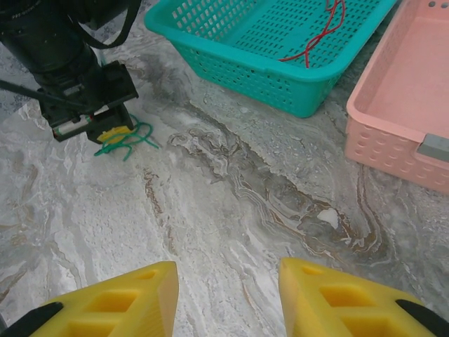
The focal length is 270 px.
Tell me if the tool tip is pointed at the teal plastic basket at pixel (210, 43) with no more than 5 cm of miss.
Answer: No
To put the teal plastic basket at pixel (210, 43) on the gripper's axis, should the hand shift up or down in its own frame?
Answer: Up
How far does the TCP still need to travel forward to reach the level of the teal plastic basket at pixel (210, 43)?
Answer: 247 mm
